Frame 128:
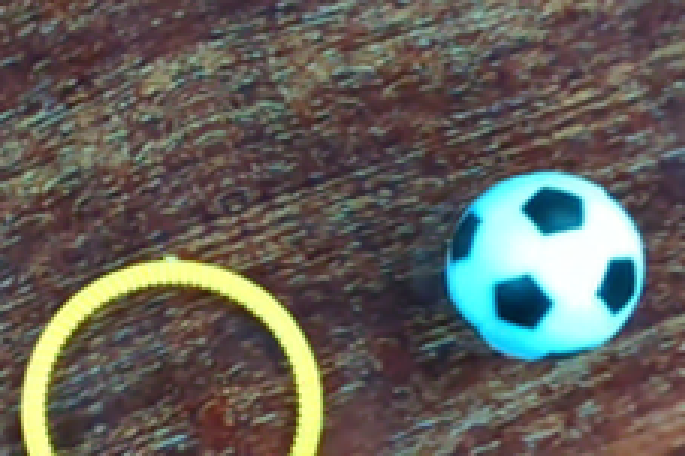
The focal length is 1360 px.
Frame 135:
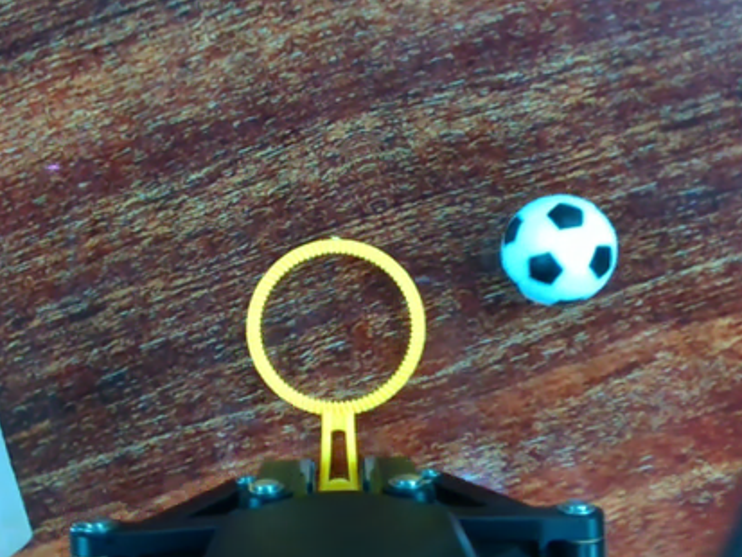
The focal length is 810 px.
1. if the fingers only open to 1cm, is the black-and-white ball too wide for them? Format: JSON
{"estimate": true}
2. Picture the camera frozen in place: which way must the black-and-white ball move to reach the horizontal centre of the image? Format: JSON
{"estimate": "left"}
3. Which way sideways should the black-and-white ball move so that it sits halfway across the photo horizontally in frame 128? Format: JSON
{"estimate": "left"}
